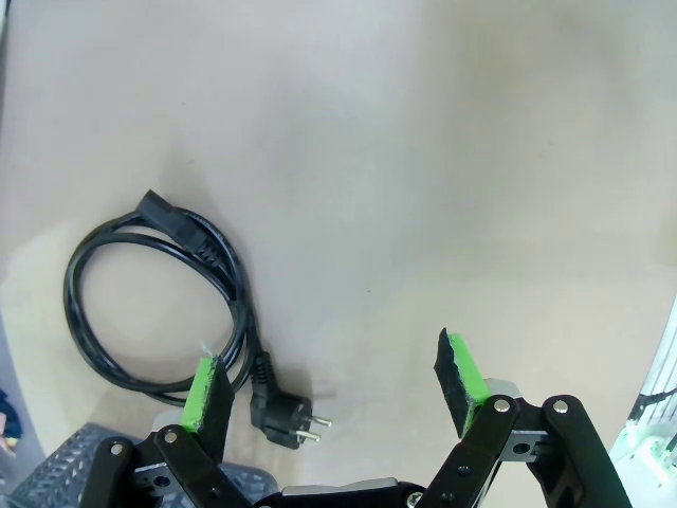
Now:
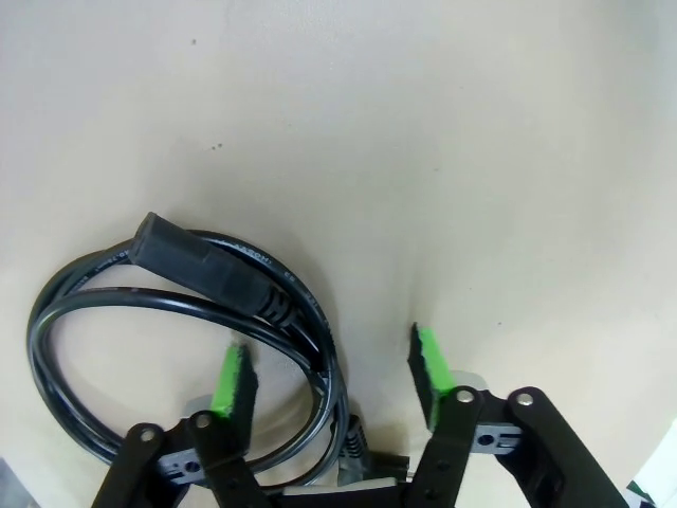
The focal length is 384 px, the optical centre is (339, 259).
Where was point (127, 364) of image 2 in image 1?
[127, 295]
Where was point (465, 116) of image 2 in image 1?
[330, 144]
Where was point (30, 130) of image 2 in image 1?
[92, 141]
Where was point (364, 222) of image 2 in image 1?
[268, 208]
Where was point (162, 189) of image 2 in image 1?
[161, 182]
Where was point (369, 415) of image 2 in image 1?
[279, 356]
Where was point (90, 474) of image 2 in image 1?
[85, 396]
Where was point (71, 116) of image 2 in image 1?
[116, 137]
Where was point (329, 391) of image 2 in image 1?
[241, 317]
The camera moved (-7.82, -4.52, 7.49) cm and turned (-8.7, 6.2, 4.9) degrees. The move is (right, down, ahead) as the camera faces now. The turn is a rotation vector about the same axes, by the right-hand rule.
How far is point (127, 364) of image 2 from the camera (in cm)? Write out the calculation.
In image 1: (127, 295)
Lens distortion: too large to triangulate
Depth by eye ≈ 15.6 cm
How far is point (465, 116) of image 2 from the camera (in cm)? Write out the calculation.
In image 1: (330, 144)
Lens distortion: too large to triangulate
Depth by eye ≈ 12.2 cm
